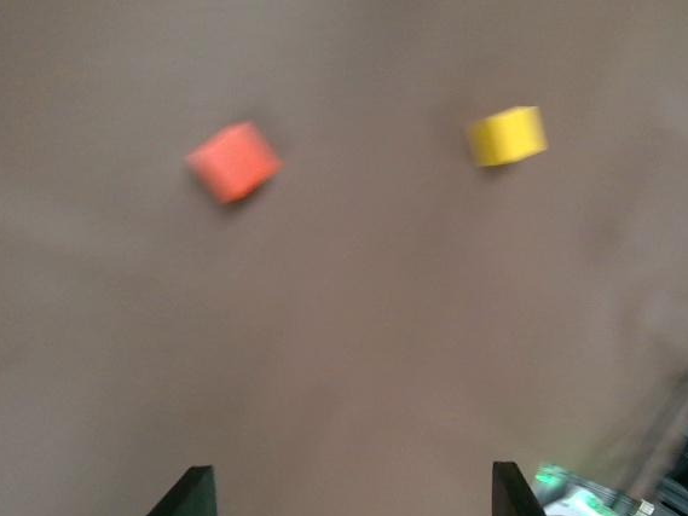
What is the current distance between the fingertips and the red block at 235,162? I'd put it at 33.1 centimeters.
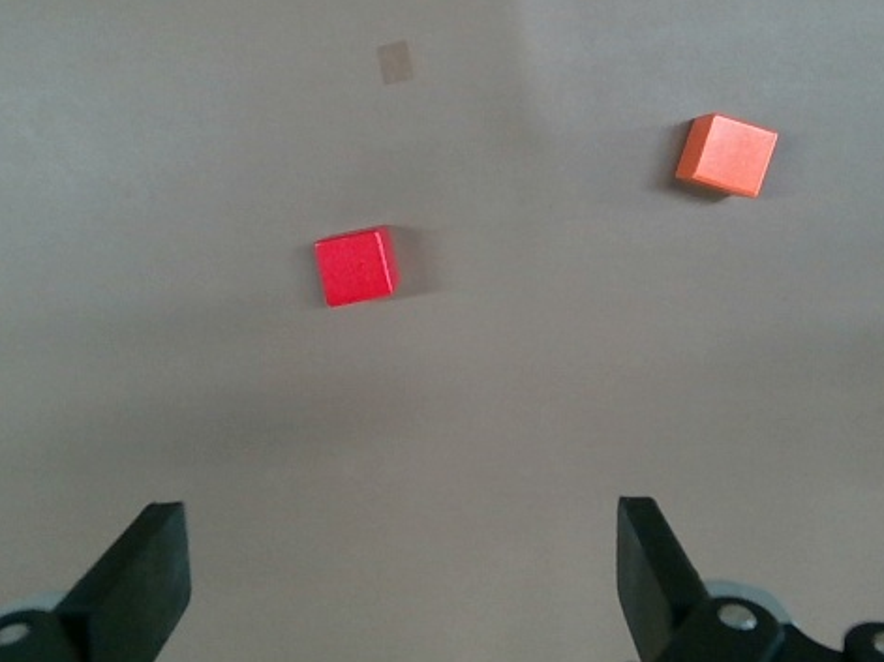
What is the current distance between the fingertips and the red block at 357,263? I'd put it at 37.8 centimeters.
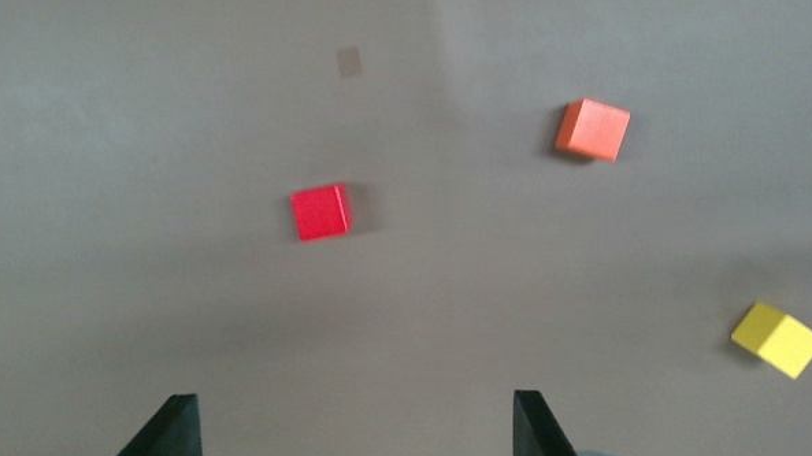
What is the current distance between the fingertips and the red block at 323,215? I'd put it at 37.7 centimeters.
